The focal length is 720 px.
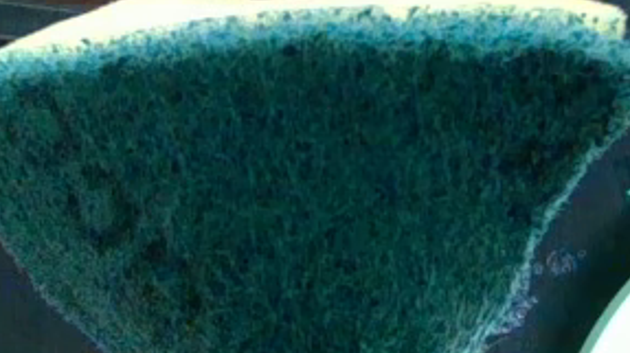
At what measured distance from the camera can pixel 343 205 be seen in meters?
0.07

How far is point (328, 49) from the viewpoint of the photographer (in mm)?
61

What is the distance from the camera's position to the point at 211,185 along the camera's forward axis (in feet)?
0.21

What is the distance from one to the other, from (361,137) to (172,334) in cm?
2.8

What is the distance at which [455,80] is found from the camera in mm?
63

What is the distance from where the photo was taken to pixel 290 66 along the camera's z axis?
0.202 ft

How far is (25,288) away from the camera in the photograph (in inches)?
8.23

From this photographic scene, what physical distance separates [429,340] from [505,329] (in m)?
0.17

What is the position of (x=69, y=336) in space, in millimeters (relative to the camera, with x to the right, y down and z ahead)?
(-73, 48, 211)

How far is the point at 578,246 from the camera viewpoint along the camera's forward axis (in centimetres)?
22.3

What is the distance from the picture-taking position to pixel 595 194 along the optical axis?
222mm

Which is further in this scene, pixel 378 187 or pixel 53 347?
pixel 53 347

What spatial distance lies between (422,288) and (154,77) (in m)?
0.03

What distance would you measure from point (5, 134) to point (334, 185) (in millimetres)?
34

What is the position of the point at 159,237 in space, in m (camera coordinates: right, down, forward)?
(-0.015, 0.006, 0.069)

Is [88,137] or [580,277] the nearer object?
[88,137]

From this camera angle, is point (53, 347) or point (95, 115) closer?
point (95, 115)

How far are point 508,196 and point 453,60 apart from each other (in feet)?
0.05

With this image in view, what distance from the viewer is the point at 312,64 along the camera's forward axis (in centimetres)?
6.2

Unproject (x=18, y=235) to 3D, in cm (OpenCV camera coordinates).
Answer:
(-3.2, 0.6, 7.7)
